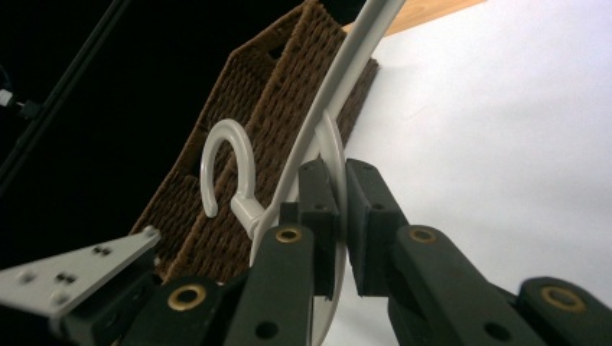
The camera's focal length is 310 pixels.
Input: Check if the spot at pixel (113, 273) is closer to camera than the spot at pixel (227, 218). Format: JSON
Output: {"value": true}
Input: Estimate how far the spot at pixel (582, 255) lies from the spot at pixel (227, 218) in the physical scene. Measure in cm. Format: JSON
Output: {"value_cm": 27.4}
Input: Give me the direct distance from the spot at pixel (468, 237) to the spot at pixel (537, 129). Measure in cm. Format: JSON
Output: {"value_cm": 9.2}
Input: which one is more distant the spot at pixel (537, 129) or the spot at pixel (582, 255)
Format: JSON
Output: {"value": "spot at pixel (537, 129)"}
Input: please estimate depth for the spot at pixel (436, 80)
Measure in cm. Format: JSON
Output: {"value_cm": 32.0}
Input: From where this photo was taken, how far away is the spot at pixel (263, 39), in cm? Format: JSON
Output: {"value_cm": 46.7}
